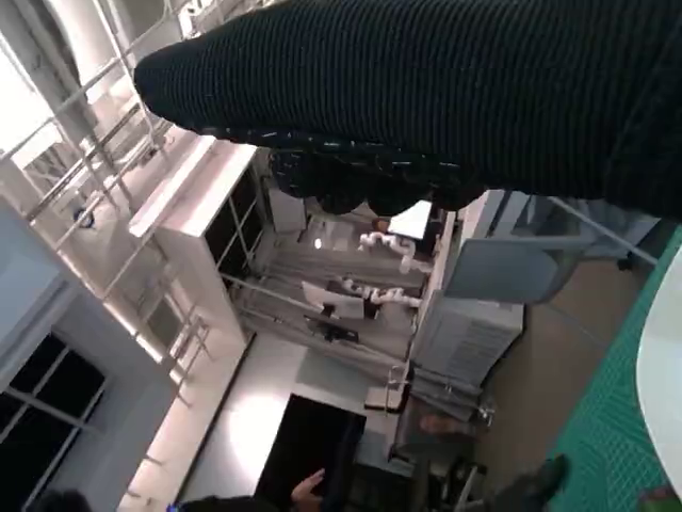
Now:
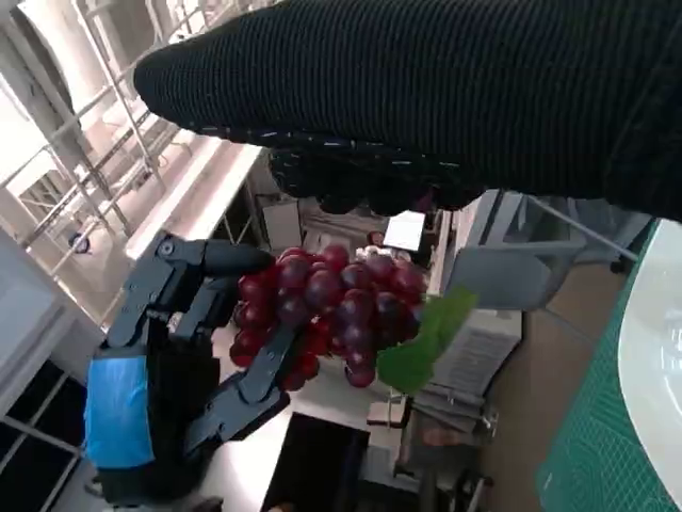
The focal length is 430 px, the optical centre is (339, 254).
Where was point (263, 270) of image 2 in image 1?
moved
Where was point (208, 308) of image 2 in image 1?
moved
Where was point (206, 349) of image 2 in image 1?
moved
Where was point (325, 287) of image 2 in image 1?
moved
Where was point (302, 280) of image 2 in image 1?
moved
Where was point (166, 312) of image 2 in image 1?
moved
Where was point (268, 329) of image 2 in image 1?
moved
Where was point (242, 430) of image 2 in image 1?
moved
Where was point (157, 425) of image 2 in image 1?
moved
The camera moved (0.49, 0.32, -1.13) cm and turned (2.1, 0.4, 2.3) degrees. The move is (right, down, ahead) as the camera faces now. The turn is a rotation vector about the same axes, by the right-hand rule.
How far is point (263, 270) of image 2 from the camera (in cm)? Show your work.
In image 1: it moved, so can't triangulate
Depth ~ 20.1 cm
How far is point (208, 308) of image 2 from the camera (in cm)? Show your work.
In image 1: it moved, so can't triangulate
Depth ~ 21.2 cm
